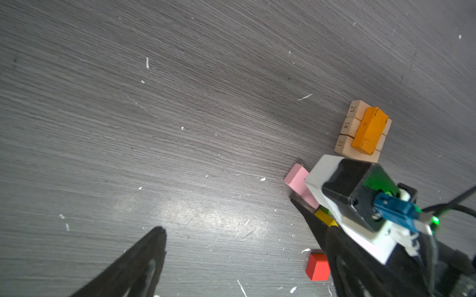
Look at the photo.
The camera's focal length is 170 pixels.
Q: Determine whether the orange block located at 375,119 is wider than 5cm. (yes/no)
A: no
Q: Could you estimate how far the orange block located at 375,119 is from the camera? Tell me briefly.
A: It's about 22.6cm away.
